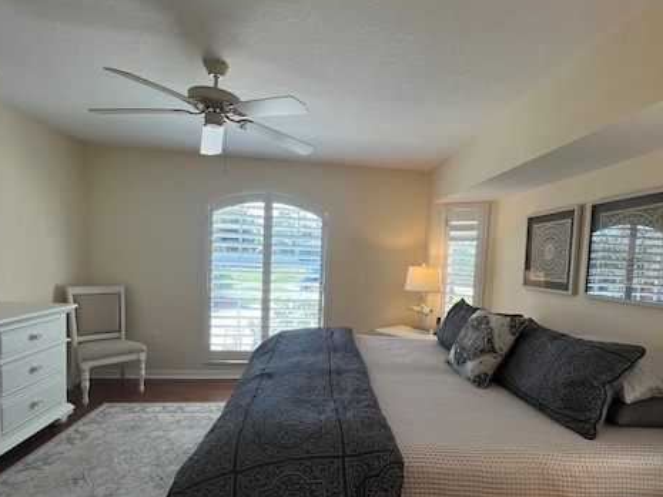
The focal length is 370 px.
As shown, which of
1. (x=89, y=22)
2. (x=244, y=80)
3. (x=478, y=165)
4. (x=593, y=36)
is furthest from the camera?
(x=478, y=165)

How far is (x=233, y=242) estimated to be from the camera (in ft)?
13.9

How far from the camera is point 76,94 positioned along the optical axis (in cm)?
284

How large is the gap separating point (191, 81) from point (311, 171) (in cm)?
194

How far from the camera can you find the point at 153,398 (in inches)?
139

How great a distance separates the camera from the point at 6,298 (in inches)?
123

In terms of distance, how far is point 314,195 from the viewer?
430 centimetres

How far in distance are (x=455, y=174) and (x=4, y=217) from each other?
3.72m

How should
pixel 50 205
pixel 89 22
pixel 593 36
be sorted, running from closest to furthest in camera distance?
pixel 593 36 → pixel 89 22 → pixel 50 205

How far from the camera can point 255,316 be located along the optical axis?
4.22 metres

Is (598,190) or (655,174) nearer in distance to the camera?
(655,174)

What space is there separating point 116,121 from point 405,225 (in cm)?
296

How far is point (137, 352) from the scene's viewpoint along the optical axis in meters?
3.69

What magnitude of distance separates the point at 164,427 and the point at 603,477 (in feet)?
9.63

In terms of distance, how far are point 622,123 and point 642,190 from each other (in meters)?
0.57

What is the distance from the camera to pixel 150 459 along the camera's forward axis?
2.47 metres

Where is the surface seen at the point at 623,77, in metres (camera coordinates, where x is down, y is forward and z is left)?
(-0.71, 1.49, -1.23)

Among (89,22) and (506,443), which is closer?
(506,443)

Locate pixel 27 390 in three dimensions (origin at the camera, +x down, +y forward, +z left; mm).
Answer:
(990, 2639, 2041)

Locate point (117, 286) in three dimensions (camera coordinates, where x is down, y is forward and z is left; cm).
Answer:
(43, 403, 218)

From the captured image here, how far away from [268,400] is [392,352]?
4.10 feet

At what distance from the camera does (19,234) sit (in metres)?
3.28

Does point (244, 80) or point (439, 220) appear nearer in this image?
point (244, 80)
